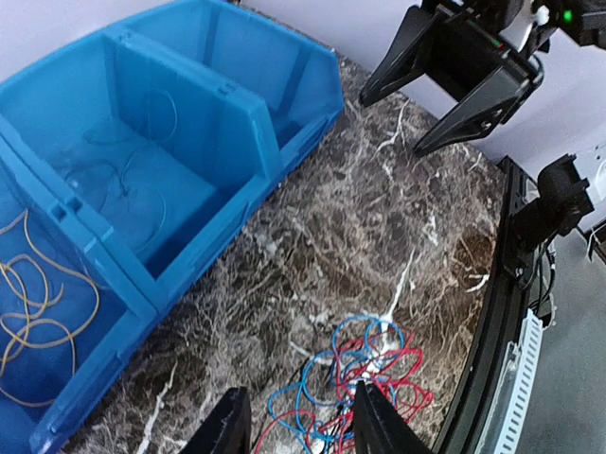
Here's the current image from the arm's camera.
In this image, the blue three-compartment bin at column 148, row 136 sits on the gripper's left.
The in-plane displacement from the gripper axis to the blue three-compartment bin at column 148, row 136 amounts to 0.165 m to the left and 0.048 m up.
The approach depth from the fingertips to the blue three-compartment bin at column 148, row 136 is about 0.272 m.
